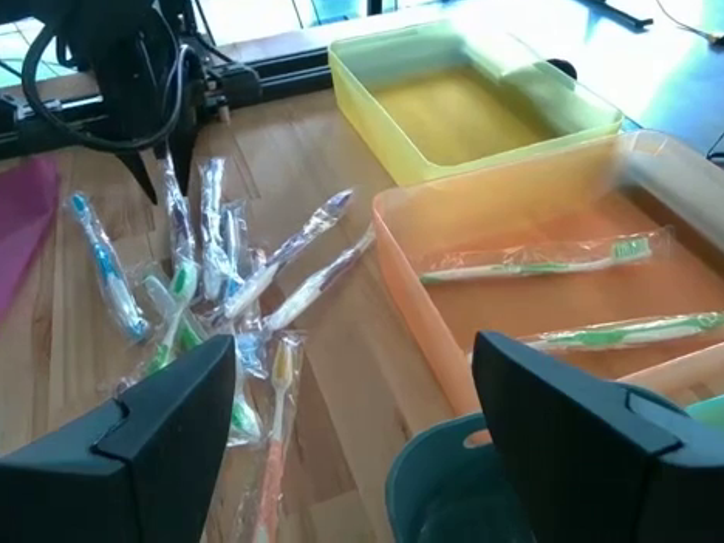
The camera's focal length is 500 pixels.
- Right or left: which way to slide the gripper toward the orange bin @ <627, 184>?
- right
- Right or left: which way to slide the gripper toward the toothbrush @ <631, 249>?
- right
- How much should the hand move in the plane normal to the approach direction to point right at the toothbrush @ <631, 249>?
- right by 231 mm / down by 69 mm
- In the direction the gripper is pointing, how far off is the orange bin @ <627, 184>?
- 332 mm
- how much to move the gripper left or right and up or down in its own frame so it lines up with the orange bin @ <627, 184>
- right by 258 mm / down by 32 mm
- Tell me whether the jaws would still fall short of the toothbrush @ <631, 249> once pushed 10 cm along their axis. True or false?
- true
